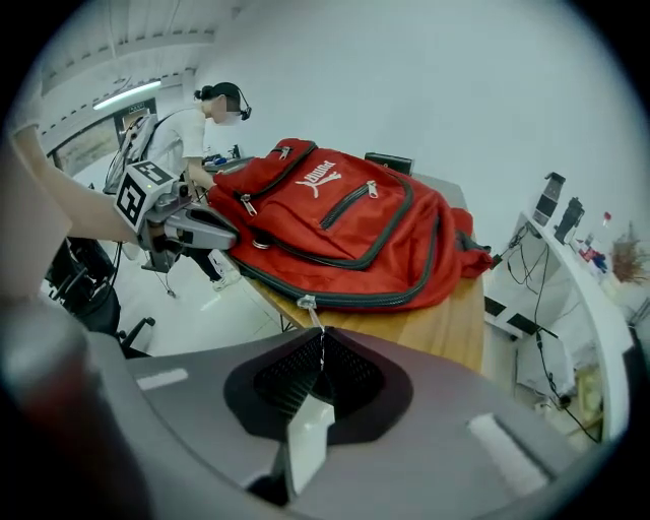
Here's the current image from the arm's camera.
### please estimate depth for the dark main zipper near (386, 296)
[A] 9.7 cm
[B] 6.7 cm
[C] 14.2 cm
[C]

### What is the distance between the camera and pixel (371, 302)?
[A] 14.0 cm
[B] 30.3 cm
[A]

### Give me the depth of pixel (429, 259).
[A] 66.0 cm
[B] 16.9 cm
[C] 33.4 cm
[B]

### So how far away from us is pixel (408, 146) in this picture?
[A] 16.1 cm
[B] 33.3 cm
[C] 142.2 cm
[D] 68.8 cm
[D]

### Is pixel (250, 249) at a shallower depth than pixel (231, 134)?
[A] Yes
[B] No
[A]

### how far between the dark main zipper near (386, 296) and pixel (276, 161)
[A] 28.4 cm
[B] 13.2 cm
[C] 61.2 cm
[A]

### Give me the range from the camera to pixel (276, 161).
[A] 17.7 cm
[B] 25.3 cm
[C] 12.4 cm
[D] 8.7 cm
[B]

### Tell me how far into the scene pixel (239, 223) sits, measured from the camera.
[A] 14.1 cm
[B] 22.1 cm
[B]

